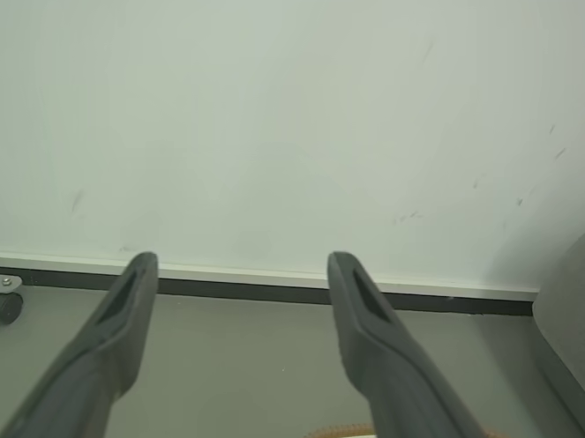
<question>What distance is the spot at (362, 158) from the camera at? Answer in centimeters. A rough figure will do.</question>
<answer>71 centimeters</answer>
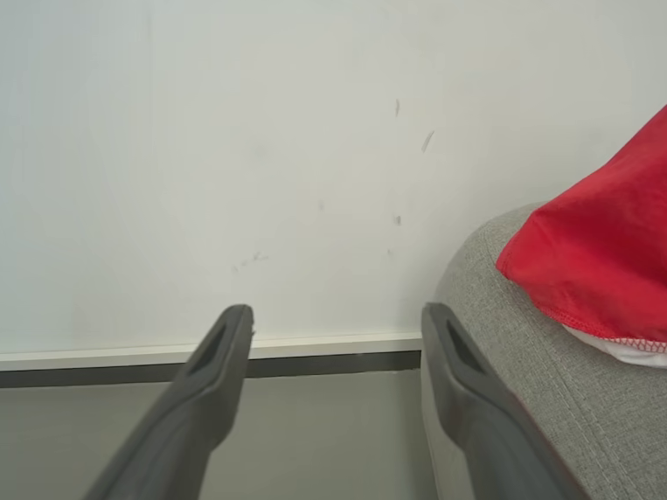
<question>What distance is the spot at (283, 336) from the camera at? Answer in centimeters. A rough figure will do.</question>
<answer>60 centimeters</answer>
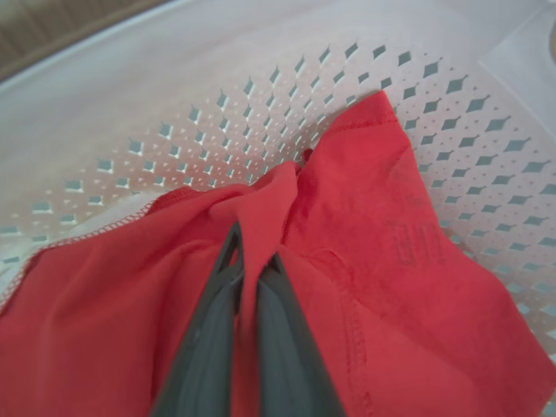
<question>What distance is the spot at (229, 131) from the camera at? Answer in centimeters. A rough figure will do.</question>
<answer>15 centimeters</answer>
